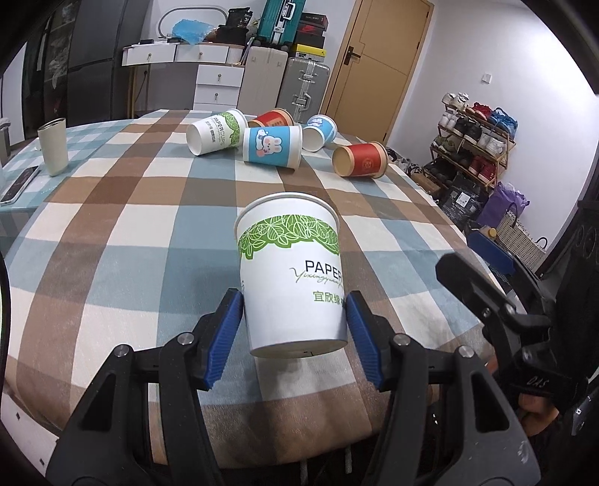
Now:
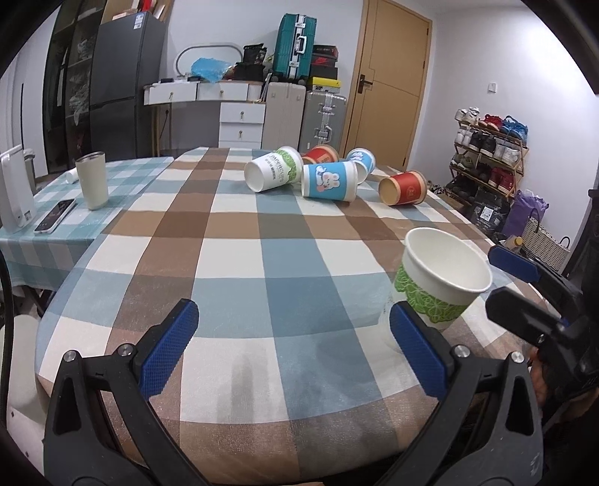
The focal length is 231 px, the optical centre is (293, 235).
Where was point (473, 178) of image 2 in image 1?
[453, 162]
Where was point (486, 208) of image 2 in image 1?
[463, 193]
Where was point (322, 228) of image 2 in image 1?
[250, 196]
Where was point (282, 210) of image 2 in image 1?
[214, 175]
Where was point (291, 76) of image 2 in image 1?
[274, 41]
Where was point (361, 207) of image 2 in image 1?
[307, 176]
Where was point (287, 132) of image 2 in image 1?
[264, 97]
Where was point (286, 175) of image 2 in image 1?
[228, 138]
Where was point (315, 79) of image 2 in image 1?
[299, 46]
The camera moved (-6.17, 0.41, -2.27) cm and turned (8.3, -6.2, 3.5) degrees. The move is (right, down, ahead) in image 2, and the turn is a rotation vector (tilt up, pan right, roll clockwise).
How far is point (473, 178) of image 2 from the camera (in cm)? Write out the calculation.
Match in image 1: (453, 162)
Lens distortion: too large to triangulate
Depth ≈ 143.9 cm
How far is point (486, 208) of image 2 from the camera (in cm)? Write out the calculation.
Match in image 1: (463, 193)
Lens distortion: too large to triangulate
Depth ≈ 121.2 cm
